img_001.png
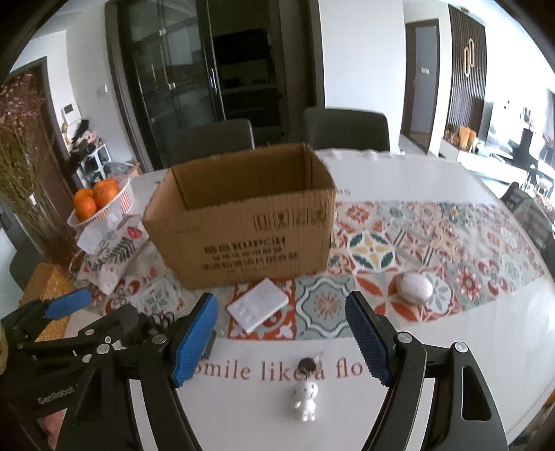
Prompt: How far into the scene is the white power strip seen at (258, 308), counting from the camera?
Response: 0.274 m

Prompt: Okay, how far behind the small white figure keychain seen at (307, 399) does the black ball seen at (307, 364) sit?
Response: 0.042 m

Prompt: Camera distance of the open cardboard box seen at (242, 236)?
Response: 0.247 m

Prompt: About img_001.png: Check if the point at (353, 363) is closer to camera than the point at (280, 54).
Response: Yes

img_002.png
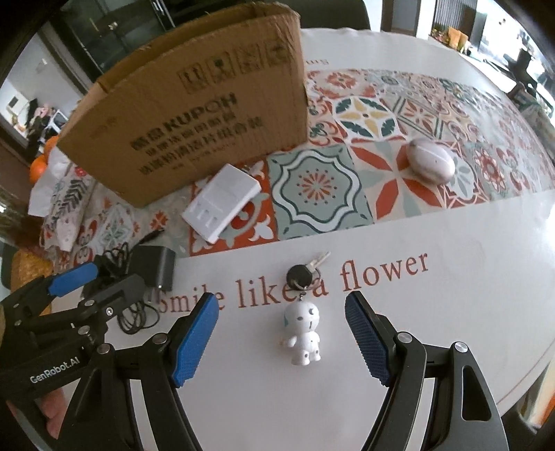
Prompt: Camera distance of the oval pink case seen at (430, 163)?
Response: 0.170 m

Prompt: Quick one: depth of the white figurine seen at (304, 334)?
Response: 0.147 m

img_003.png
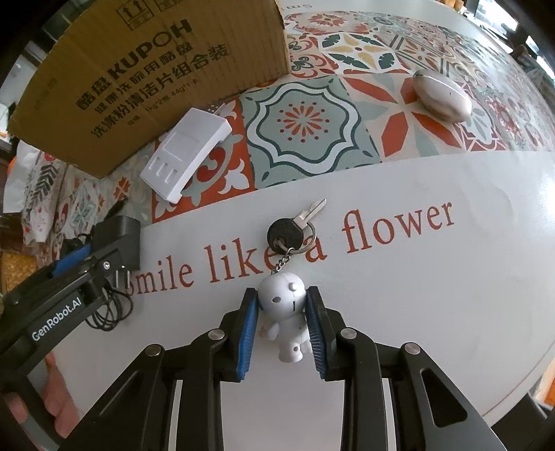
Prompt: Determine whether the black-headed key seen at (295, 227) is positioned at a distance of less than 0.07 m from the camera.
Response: No

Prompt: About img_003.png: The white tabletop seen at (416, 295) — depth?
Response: 0.116 m

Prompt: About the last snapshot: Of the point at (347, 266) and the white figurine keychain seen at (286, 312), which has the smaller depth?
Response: The white figurine keychain seen at (286, 312)

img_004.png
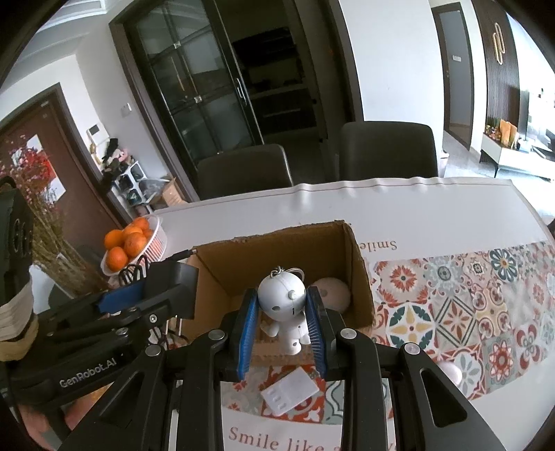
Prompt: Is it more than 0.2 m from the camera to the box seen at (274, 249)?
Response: Yes

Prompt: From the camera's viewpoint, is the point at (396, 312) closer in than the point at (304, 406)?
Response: No

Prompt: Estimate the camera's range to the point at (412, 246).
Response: 0.381 m

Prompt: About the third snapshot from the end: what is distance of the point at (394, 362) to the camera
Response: 0.061 m

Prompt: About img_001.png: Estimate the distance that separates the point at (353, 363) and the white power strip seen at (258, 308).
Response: 0.145 m

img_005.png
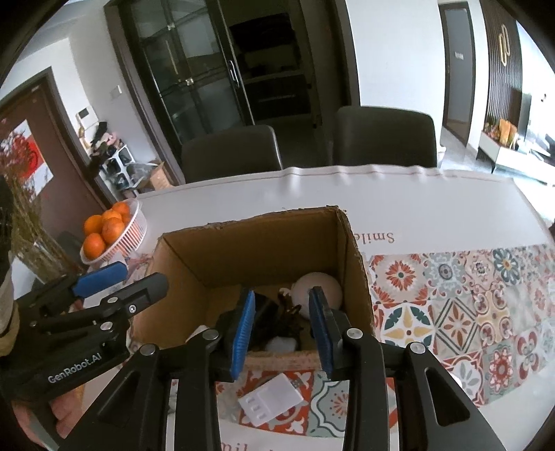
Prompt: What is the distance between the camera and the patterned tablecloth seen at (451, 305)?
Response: 0.248 m

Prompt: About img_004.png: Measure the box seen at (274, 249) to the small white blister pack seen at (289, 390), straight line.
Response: 0.209 m

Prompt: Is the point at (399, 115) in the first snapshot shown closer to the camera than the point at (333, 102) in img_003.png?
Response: No

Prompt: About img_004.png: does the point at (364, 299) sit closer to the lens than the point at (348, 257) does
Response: Yes

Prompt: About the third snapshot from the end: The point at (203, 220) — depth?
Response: 0.146 m

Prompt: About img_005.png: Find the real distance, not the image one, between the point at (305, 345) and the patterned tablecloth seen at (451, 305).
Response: 0.241 m

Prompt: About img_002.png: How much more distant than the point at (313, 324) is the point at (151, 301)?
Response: 0.045 m

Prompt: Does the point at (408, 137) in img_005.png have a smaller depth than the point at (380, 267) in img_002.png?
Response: No

